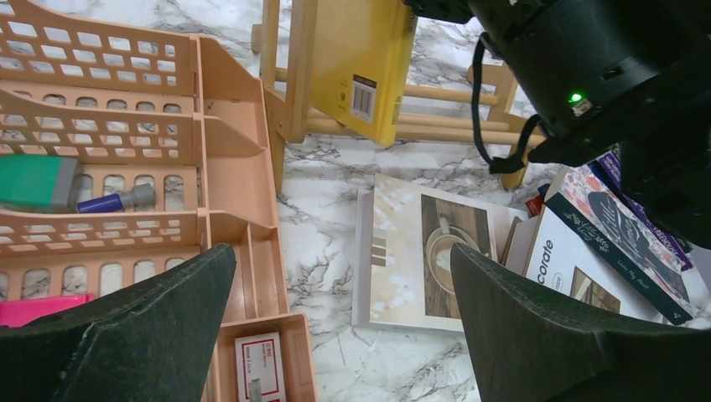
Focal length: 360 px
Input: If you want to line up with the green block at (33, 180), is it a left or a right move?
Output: left
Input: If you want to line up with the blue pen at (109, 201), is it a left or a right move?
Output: left
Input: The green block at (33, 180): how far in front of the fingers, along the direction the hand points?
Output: ~0.113 m
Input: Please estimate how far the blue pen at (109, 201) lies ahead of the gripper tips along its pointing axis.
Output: ~0.115 m
